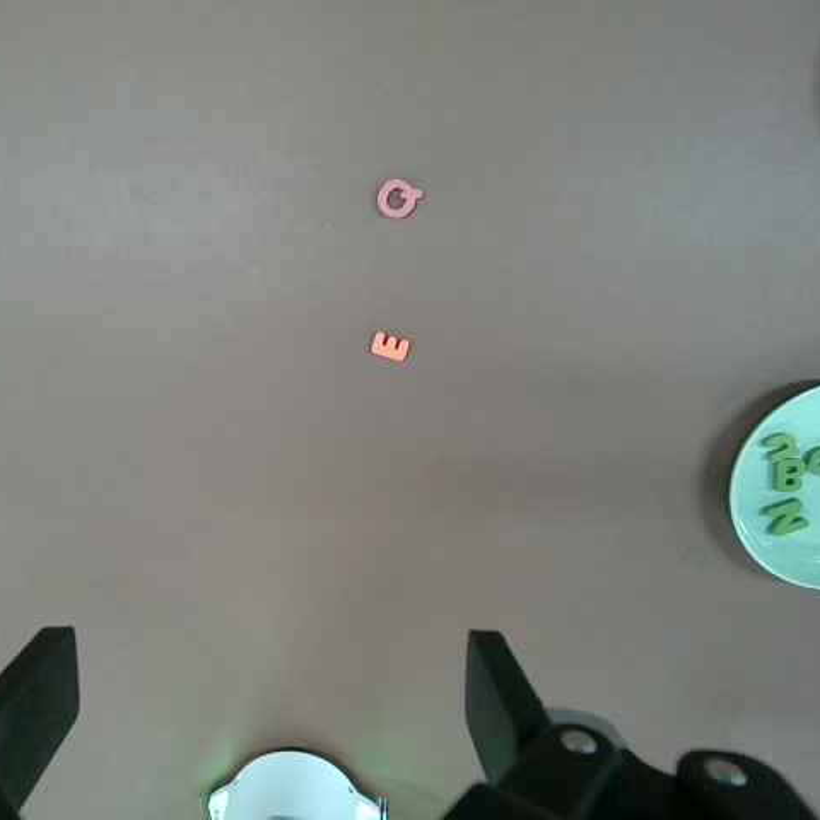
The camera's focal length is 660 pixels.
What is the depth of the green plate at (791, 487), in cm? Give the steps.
Physical size ≈ 17.1 cm
Opposite edges: (791, 400), (791, 581)
Size in the image = 581 − 400 = 181 px
Depth = focal length × physical size ÷ size in the image = 660 × 17.1 ÷ 181 = 62.4 cm
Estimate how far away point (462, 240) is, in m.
0.60
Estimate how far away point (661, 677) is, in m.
0.67
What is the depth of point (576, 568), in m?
0.66
